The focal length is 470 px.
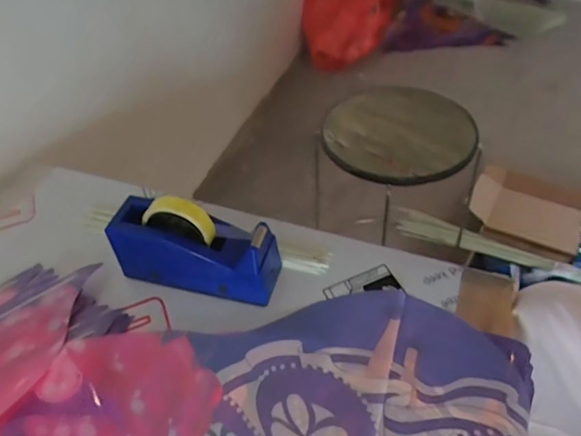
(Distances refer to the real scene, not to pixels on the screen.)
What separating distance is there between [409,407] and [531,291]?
0.22 meters

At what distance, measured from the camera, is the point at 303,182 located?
167.6 centimetres

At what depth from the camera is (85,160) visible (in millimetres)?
2060

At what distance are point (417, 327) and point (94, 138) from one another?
1.84 metres

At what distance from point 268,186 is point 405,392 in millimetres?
1297

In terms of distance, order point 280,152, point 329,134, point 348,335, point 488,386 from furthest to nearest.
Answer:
1. point 280,152
2. point 329,134
3. point 348,335
4. point 488,386

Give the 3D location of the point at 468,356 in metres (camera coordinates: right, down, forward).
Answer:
(0.202, 0.157, 0.537)

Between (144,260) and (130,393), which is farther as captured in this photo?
(144,260)

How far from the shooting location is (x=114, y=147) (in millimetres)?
2058

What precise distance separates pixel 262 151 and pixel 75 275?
1.13 metres

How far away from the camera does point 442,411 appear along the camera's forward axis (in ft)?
1.61

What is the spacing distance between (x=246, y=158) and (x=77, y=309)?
3.875 ft

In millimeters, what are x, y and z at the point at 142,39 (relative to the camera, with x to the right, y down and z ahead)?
(-561, -678, 1798)

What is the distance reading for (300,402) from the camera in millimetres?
509

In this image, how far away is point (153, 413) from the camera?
19.94 inches

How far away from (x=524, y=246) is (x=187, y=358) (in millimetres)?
943

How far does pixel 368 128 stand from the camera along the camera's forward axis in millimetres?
967

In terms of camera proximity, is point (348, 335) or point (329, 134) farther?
point (329, 134)

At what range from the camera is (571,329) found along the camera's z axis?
530 millimetres

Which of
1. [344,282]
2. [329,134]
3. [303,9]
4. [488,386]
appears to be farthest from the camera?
[303,9]

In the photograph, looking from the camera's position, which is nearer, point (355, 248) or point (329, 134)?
point (355, 248)

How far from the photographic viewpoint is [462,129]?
0.88m

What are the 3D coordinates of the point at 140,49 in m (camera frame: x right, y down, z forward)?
(-0.582, -0.651, 1.831)
